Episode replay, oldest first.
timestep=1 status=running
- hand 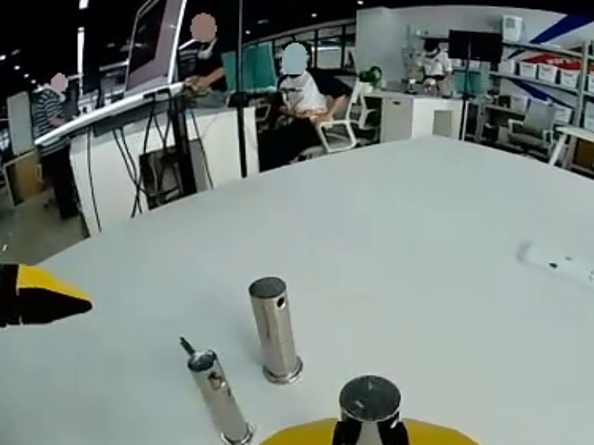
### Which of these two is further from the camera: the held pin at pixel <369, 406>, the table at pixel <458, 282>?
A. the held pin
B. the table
B. the table

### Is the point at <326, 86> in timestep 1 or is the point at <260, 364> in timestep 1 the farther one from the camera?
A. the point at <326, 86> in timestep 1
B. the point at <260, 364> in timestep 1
A. the point at <326, 86> in timestep 1

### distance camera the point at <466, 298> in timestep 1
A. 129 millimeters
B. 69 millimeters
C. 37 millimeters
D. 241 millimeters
D. 241 millimeters

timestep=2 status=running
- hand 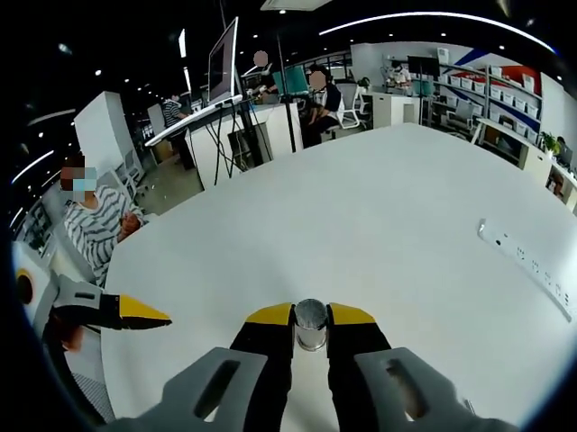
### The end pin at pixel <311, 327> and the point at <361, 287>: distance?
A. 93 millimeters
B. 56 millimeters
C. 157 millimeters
A. 93 millimeters

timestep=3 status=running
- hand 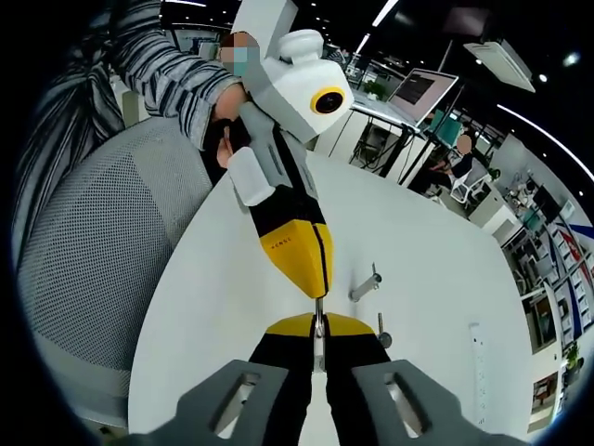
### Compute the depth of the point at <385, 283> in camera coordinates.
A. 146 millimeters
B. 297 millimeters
B. 297 millimeters

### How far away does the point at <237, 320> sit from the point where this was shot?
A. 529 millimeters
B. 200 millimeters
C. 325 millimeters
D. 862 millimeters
B. 200 millimeters

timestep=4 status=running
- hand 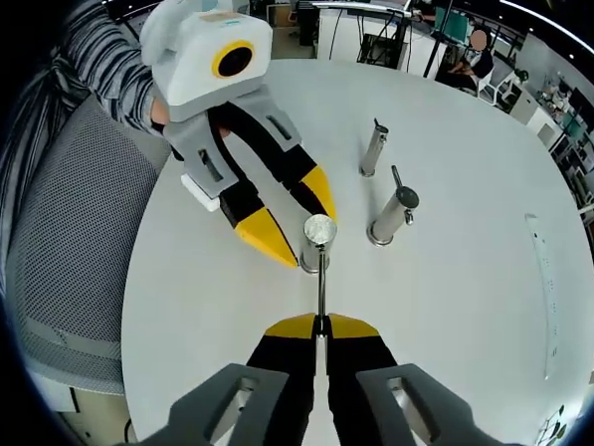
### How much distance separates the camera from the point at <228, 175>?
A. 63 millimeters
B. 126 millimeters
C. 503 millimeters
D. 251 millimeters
B. 126 millimeters

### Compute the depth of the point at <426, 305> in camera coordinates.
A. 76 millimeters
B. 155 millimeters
B. 155 millimeters

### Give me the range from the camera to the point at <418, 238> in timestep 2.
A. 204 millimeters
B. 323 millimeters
A. 204 millimeters

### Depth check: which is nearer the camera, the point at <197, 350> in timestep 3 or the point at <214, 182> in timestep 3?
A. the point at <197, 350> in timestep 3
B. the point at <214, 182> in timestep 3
A. the point at <197, 350> in timestep 3

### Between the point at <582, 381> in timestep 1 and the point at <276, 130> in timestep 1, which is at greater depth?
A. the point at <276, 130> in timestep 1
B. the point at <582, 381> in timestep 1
A. the point at <276, 130> in timestep 1

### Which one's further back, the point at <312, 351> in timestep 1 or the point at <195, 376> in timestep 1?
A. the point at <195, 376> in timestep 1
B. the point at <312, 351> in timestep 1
B. the point at <312, 351> in timestep 1

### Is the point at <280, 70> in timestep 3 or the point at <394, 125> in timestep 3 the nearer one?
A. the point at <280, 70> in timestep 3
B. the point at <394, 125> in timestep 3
A. the point at <280, 70> in timestep 3

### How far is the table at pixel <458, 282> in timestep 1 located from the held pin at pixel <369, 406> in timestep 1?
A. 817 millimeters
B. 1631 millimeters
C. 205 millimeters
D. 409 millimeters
C. 205 millimeters

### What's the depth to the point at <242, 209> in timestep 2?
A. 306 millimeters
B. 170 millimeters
A. 306 millimeters

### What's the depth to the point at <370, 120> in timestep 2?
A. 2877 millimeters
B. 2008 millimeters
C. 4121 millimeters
A. 2877 millimeters

